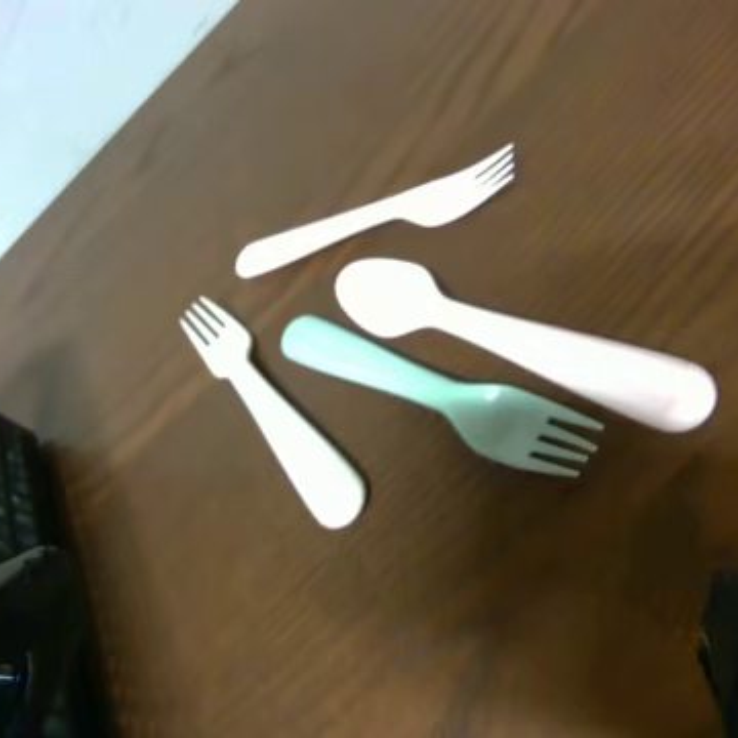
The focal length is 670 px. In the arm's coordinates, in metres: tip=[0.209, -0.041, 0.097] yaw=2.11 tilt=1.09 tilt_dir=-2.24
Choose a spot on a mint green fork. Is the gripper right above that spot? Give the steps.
Mint green fork: pixel (501, 417)
Going straight down, the gripper lands at: (626, 682)
Error right in the picture ≈ -0.028 m
Error up in the picture ≈ 0.084 m
Picture right, in the arm's axes = (cos(yaw), sin(yaw)) = (cos(2.11), sin(2.11)) = (-0.513, 0.858)
Picture up, in the arm's axes = (-sin(yaw), cos(yaw)) = (-0.858, -0.513)
Move = error right × picture right + error up × picture up = -0.028 × (-0.513, 0.858) + 0.084 × (-0.858, -0.513) = (-0.058, -0.067) m
Target = tip + move = (0.209, -0.041) + (-0.058, -0.067) = (0.151, -0.108) m
Length of the move = √((-0.058)² + (-0.067)²) = 0.089 m
Lined up (within 0.02 m)? 0.089 ≥ 0.02, so no
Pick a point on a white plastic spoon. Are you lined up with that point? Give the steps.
White plastic spoon: pixel (650, 386)
Going straight down, the gripper lands at: (626, 682)
Error right in the picture ≈ 0.022 m
Error up in the picture ≈ 0.082 m
Picture right, in the arm's axes = (cos(yaw), sin(yaw)) = (cos(2.11), sin(2.11)) = (-0.513, 0.858)
Picture up, in the arm's axes = (-sin(yaw), cos(yaw)) = (-0.858, -0.513)
Move = error right × picture right + error up × picture up = 0.022 × (-0.513, 0.858) + 0.082 × (-0.858, -0.513) = (-0.082, -0.023) m
Target = tip + move = (0.209, -0.041) + (-0.082, -0.023) = (0.127, -0.064) m
Length of the move = √((-0.082)² + (-0.023)²) = 0.085 m
Lined up (within 0.02 m)? 0.085 ≥ 0.02, so no
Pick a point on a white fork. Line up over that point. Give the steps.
White fork: pixel (445, 197)
Going straight down, the gripper lands at: (626, 682)
Error right in the picture ≈ -0.044 m
Error up in the picture ≈ 0.197 m
Picture right, in the arm's axes = (cos(yaw), sin(yaw)) = (cos(2.11), sin(2.11)) = (-0.513, 0.858)
Picture up, in the arm's axes = (-sin(yaw), cos(yaw)) = (-0.858, -0.513)
Move = error right × picture right + error up × picture up = -0.044 × (-0.513, 0.858) + 0.197 × (-0.858, -0.513) = (-0.146, -0.139) m
Target = tip + move = (0.209, -0.041) + (-0.146, -0.139) = (0.063, -0.180) m
Length of the move = √((-0.146)² + (-0.139)²) = 0.202 m
Already lined up (within 0.02 m)? 0.202 ≥ 0.02, so no
